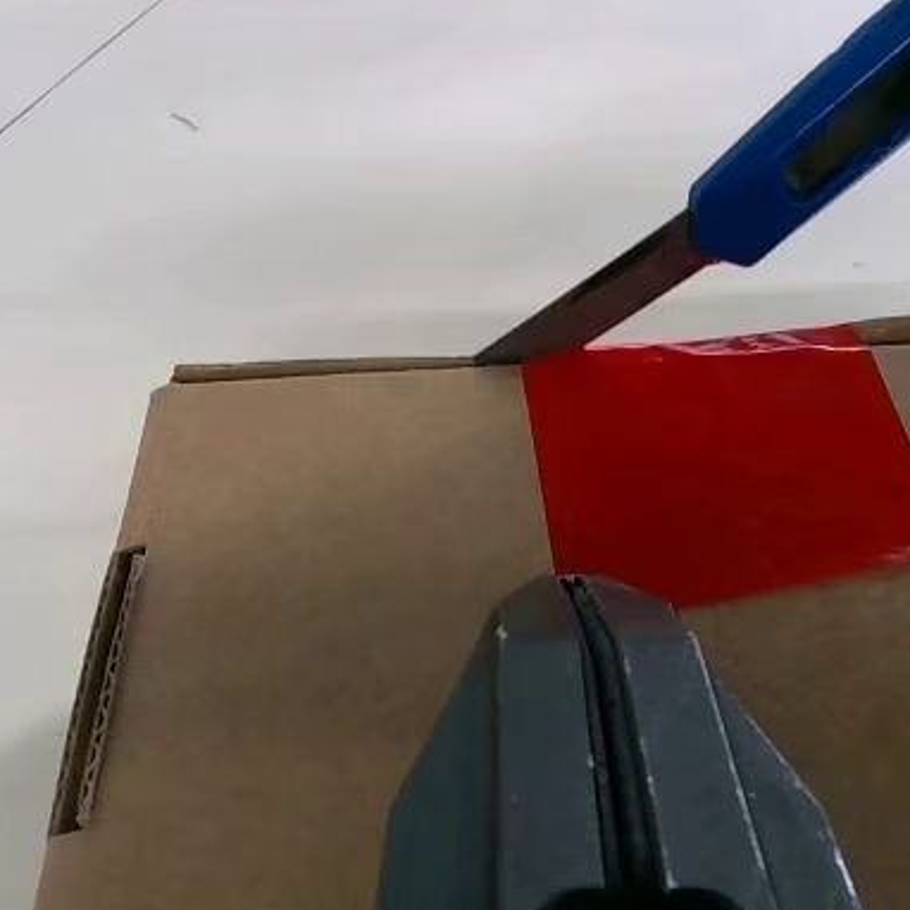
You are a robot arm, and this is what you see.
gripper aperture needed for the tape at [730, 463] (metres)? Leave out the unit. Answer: 0.048
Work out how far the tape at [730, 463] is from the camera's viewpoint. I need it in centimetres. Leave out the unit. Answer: 12.0
